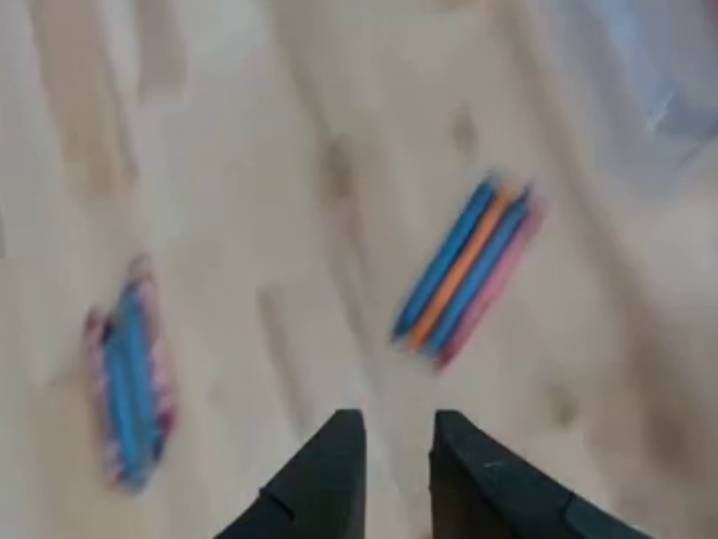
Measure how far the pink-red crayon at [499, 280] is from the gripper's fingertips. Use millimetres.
217 millimetres.
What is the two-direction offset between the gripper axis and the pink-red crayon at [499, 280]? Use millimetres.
62 millimetres right; 27 millimetres down.
